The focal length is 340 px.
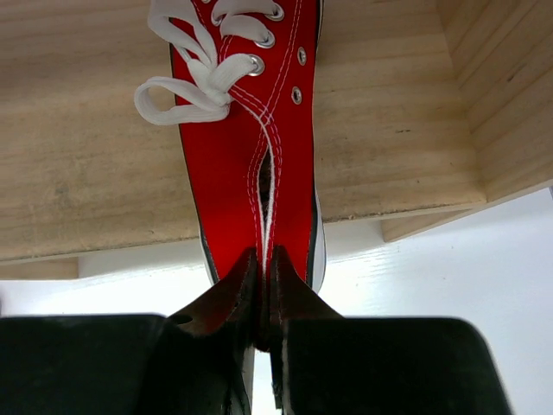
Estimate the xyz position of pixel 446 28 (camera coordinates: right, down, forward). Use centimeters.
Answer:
(10.8, -11.6, 21.7)

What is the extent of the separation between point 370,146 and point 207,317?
0.162 metres

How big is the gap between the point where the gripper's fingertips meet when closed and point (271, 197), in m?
0.025

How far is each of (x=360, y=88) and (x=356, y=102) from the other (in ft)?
0.033

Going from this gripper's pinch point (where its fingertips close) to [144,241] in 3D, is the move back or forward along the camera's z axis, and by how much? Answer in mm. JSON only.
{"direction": "forward", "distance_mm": 48}

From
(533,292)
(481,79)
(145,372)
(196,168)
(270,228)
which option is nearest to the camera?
(145,372)

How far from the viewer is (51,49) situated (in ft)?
0.734

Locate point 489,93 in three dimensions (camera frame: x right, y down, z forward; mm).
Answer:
(116, -64, 185)

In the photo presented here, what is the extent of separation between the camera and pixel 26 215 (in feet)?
0.660

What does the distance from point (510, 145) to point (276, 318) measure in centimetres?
16.7

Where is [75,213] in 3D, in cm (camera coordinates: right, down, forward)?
(-12.0, 0.2, 20.1)

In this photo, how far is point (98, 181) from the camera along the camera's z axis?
0.672ft

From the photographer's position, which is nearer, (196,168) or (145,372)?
(145,372)

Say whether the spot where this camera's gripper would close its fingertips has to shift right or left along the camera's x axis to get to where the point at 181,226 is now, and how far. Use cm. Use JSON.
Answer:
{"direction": "left", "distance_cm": 5.1}

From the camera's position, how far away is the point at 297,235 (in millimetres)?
153

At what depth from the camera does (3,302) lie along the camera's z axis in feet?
1.307

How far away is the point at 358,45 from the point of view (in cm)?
22.0

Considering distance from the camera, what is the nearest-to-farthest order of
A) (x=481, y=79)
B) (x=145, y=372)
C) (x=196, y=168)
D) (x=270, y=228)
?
1. (x=145, y=372)
2. (x=270, y=228)
3. (x=196, y=168)
4. (x=481, y=79)

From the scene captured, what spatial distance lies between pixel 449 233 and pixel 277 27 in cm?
34.3

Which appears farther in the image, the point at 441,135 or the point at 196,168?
the point at 441,135

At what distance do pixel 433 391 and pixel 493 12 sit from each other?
0.686 feet

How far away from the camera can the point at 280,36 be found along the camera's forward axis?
158mm

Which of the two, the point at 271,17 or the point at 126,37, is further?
the point at 126,37

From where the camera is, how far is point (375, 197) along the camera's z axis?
0.656ft

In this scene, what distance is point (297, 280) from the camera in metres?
0.101

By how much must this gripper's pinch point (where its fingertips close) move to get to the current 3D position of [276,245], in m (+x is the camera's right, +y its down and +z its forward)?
(0.005, -0.005, -0.009)
